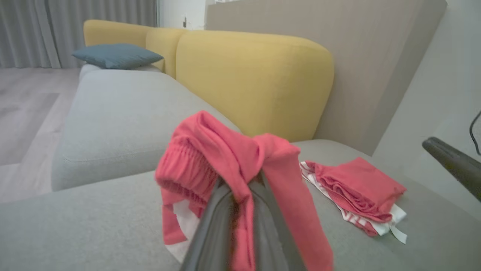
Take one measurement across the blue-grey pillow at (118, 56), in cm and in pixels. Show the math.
Actual size ≈ 63.7 cm
Opposite edges: (73, 56), (161, 56)
Size in the image = 161 − 73 = 88 px
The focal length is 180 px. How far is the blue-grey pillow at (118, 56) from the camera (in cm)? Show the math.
Depth = focal length × actual size / size in the image = 180 × 63.7 / 88 = 130.3 cm
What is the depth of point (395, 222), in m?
0.326
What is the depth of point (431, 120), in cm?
69.3
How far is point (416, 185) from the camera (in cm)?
47.0
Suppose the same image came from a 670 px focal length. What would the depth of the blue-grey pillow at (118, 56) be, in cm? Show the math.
Depth = focal length × actual size / size in the image = 670 × 63.7 / 88 = 485.0 cm
